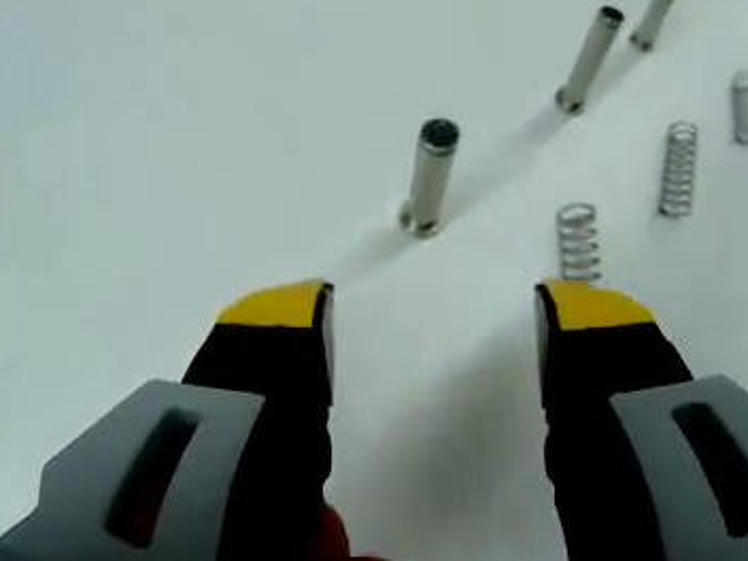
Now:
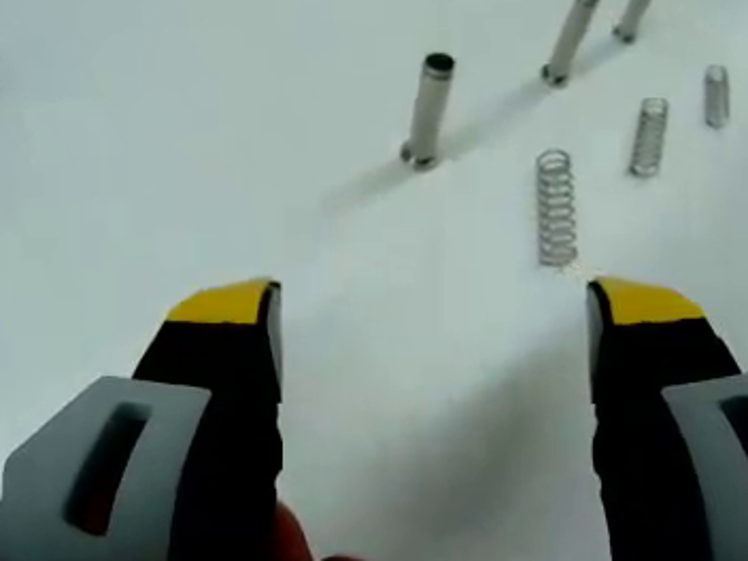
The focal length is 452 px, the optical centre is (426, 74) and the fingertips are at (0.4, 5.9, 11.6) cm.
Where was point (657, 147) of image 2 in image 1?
[688, 181]
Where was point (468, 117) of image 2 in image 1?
[477, 161]
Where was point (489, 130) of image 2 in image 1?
[501, 174]
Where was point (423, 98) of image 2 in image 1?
[422, 169]
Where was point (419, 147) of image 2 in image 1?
[421, 212]
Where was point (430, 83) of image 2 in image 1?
[429, 158]
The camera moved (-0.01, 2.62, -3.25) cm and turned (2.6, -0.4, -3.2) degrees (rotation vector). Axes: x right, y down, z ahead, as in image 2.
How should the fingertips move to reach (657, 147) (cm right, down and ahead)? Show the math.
Same point in image 1: (688, 181)
Lens distortion: too large to triangulate
Depth ≈ 21.2 cm
Right of the camera ≈ 12.1 cm
Down from the camera ≈ 3.8 cm
From the fingertips = (right, down, depth) − fingertips = (12.1, 3.8, 21.2) − (0.4, 5.9, 11.6) = (11.7, -2.1, 9.6) cm
Would closing now pinch that exact spot? no
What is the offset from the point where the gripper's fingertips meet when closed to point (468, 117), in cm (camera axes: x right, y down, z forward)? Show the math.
Same point in image 1: (477, 161)
Lens distortion: small
With the camera's turn undone = (477, 161) rotated by (-2.6, 0.4, 3.2) degrees = (475, 185)
Disparity in y = 185 − 117 = 68 px
Pixels from centre = 185 − 74 = 111 px
Depth = (focal length × move down − pixels from centre × move ahead) / disparity = (452 × 2.62 − 111 × (-3.25)) / 68 = (1184.24 − (-360.75)) / 68 = 1544.99 / 68 = 22.7 cm
Right of the camera = (x − centre x) × depth / focal length = (468 − 426) × 22.7 / 452 = 2.1 cm
Down from the camera = (y − centre y) × depth / focal length = (117 − 74) × 22.7 / 452 = 2.2 cm
From the fingertips = (right, down, depth) − fingertips = (2.1, 2.2, 22.7) − (0.4, 5.9, 11.6) = (1.7, -3.7, 11.1) cm
Would closing now pinch that exact spot? no
